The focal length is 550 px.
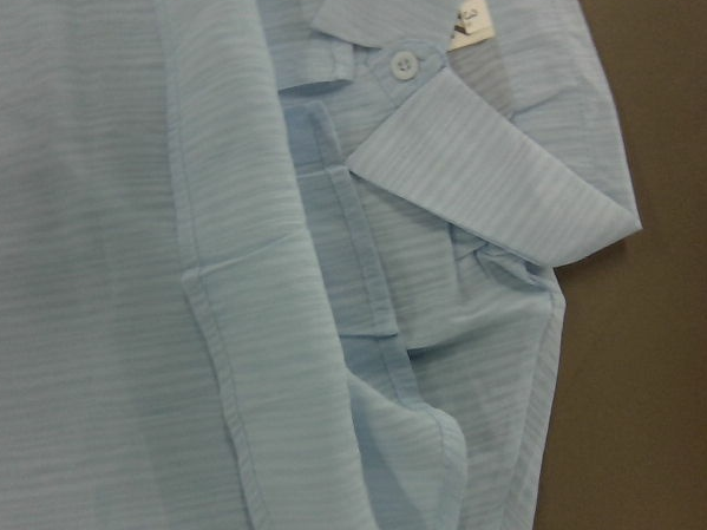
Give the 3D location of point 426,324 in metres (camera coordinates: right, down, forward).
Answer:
(0.030, 0.024, 0.224)

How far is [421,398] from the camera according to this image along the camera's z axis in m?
0.222

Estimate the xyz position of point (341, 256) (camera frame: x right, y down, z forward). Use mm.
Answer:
(-5, -3, 231)

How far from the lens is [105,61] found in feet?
0.812

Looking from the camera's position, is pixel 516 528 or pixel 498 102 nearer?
pixel 516 528

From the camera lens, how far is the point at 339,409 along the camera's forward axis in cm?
20.6

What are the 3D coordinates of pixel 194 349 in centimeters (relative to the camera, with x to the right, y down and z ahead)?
(-6.6, 3.5, 22.6)

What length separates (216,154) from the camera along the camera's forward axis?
229 mm

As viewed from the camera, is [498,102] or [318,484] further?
[498,102]

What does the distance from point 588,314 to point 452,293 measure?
5.8cm

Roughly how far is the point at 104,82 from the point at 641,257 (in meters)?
0.248

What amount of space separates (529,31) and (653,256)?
0.112m

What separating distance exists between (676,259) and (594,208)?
0.144 ft

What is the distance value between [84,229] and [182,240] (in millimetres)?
44

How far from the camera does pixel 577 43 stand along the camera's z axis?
0.240 meters

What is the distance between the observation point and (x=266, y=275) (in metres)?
0.217

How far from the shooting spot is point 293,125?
0.792ft

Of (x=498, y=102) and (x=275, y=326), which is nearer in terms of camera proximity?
(x=275, y=326)

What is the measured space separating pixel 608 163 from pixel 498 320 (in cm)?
8.3

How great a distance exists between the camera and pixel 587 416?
224 mm

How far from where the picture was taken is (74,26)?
0.251 m
